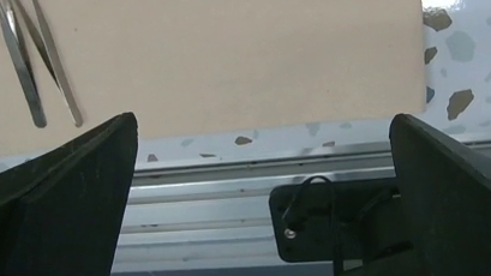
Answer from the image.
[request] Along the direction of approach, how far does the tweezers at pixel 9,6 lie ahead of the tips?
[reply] 17.7 cm
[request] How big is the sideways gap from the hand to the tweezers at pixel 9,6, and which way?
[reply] left by 19.2 cm
